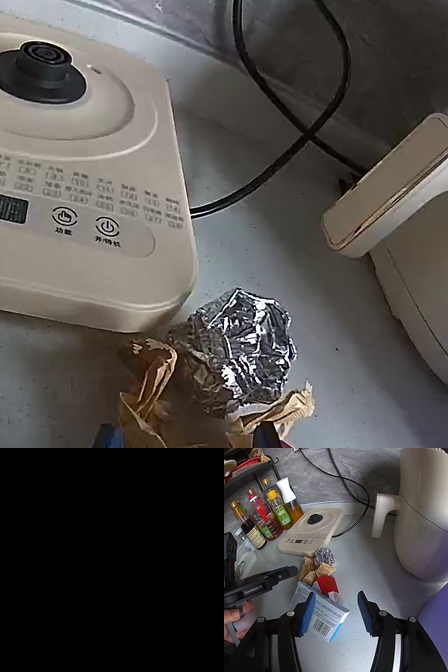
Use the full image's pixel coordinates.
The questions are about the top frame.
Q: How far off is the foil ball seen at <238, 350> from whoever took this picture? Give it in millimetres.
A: Its depth is about 165 millimetres.
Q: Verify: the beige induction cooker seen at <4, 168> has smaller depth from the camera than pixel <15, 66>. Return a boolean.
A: True
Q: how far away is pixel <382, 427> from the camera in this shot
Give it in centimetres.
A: It's about 23.3 centimetres away.
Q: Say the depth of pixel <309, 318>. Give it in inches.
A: Estimated at 10.3 inches.
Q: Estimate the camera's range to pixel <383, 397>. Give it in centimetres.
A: It's roughly 25.1 centimetres from the lens.
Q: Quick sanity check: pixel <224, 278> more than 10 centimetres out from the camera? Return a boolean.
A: True
